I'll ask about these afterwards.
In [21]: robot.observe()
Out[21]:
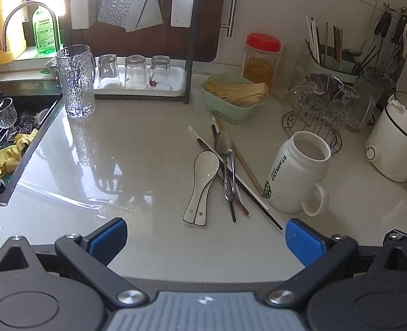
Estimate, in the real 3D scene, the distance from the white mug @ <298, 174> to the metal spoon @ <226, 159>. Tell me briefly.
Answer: Around 166 millimeters, point to point.
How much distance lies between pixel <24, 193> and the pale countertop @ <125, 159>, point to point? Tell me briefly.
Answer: Roughly 211 millimeters.
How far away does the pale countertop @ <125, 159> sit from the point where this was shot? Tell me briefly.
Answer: Depth: 476 millimeters.
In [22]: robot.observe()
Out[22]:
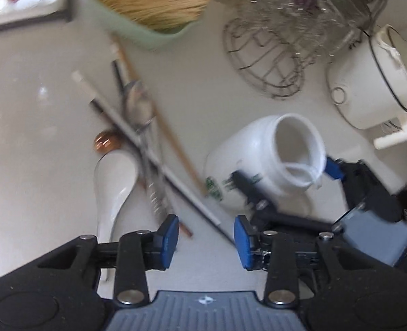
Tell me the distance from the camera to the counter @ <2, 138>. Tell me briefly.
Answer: It's 224 millimeters away.
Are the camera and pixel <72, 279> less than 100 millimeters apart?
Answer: yep
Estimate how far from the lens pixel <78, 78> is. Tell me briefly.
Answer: Looks like 276 millimeters.
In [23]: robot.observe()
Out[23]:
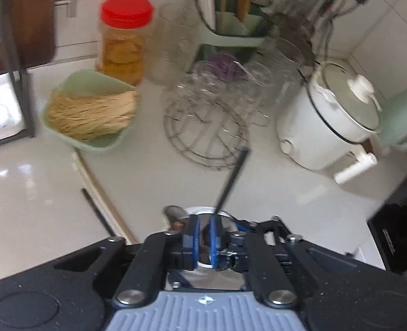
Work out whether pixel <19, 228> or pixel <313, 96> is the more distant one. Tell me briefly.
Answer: Farther: pixel <313, 96>
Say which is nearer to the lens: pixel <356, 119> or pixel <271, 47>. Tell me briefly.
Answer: Going with pixel <356, 119>.
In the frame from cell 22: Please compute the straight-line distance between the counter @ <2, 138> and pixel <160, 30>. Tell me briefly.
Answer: Best guess: 239 millimeters.
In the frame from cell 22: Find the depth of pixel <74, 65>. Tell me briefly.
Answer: That's 278 millimeters.
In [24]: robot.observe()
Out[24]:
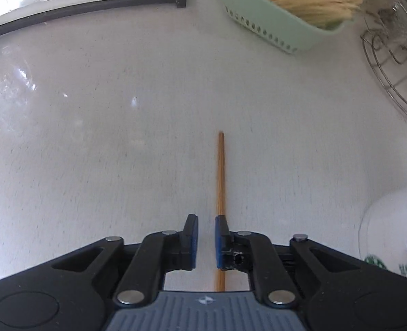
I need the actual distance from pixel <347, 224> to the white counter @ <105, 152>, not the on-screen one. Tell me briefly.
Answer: Best guess: 218 millimeters.
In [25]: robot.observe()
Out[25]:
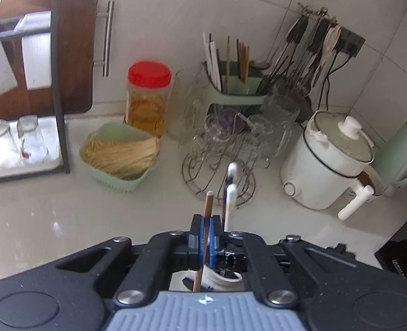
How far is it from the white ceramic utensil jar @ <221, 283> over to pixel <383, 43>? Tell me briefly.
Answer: approx 1105 millimeters
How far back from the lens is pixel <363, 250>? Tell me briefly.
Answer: About 530 millimeters.
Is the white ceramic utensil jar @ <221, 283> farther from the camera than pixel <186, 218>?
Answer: nope
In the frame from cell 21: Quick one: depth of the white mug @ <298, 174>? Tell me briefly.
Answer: Maybe 369 millimeters.
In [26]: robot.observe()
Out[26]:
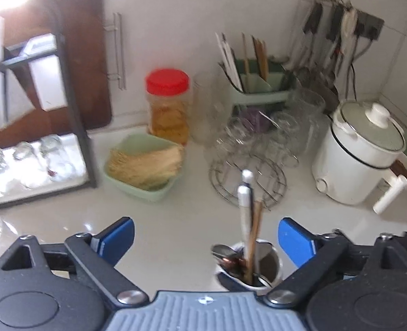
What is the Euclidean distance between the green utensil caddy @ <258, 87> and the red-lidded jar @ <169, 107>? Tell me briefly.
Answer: approx 220 millimeters
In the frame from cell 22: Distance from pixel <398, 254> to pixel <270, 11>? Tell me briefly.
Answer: I'd say 344 millimeters.
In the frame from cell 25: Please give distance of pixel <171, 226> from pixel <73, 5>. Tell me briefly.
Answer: It's about 448 millimeters.
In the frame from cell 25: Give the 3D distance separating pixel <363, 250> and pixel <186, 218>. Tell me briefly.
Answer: Somewhere around 454 millimeters.
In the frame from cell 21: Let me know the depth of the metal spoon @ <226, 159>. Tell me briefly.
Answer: The camera is 500 millimeters from the metal spoon @ <226, 159>.
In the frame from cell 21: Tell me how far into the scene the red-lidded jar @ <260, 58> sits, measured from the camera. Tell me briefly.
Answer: Somewhere near 612 millimeters.
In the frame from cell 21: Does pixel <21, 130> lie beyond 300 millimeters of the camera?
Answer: yep
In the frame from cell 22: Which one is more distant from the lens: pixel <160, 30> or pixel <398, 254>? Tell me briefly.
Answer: The farther one is pixel <160, 30>.
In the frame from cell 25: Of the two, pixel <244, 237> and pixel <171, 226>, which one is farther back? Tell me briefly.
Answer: Pixel <171, 226> is further.
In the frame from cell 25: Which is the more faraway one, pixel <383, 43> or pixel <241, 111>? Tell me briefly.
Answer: The farther one is pixel <383, 43>.
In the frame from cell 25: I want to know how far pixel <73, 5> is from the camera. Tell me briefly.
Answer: Pixel <73, 5> sits about 350 millimeters away.
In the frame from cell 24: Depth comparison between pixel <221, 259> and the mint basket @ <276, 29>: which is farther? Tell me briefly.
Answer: That would be the mint basket @ <276, 29>.
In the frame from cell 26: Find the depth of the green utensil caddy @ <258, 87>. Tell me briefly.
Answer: That's 577 millimeters.
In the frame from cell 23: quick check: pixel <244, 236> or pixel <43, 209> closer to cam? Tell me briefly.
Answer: The nearer one is pixel <244, 236>.
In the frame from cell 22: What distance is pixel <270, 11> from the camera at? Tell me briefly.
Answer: About 317 millimeters from the camera.
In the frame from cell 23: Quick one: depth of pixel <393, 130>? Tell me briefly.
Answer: 618 millimeters.
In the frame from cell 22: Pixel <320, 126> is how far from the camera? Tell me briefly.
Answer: It's 432 millimeters away.
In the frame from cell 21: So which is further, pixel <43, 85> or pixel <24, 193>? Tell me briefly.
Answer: Looks like pixel <43, 85>.
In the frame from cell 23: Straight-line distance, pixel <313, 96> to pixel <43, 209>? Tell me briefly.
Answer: ~496 millimeters
